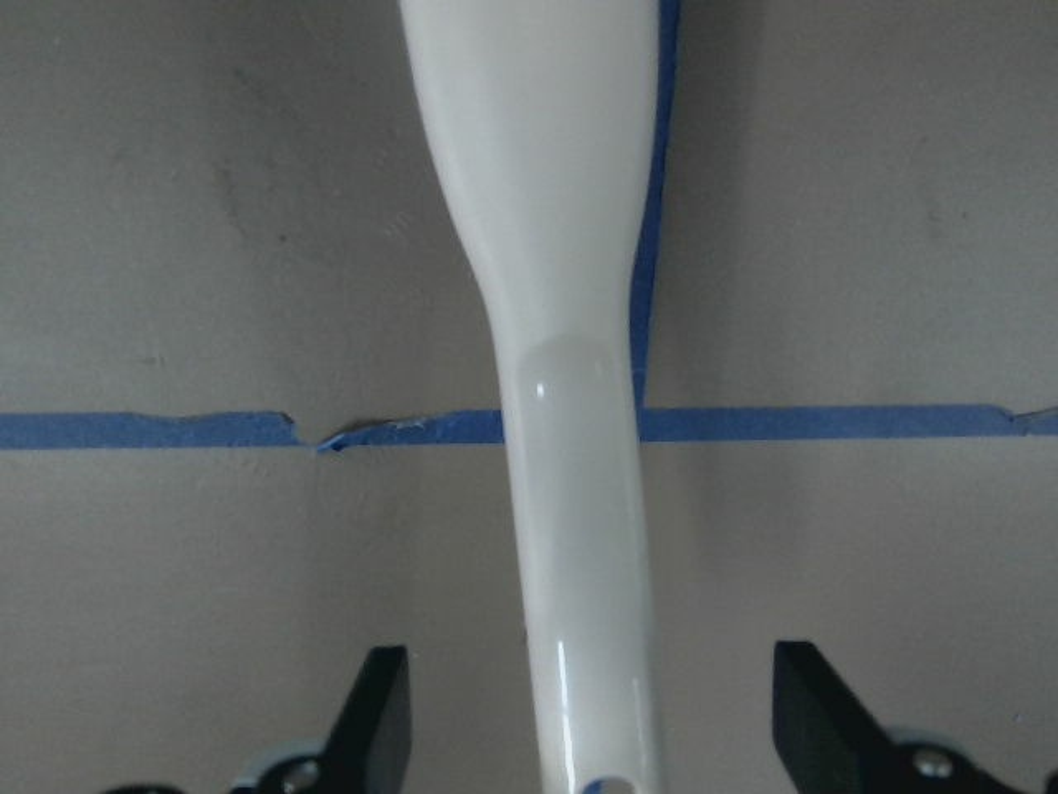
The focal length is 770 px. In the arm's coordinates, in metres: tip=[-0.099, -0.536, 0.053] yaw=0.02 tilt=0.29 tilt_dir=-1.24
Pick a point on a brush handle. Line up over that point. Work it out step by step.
Brush handle: at (571, 498)
Spot straight below the gripper: (589, 675)
Error right in the image ~ -0.004 m
Error up in the image ~ 0.046 m
Image right, in the arm's axes = (cos(yaw), sin(yaw)) = (cos(0.02), sin(0.02)) = (1.000, 0.020)
Image up, in the arm's axes = (-sin(yaw), cos(yaw)) = (-0.020, 1.000)
Move = error right * image right + error up * image up = -0.004 * (1.000, 0.020) + 0.046 * (-0.020, 1.000) = (-0.005, 0.046) m
New position = tip + move = (-0.099, -0.536) + (-0.005, 0.046) = (-0.104, -0.490) m
Length of the move = sqrt((-0.005)**2 + 0.046**2) = 0.046 m
Lined up before the move (within 0.02 m)? 0.046 >= 0.02, so no
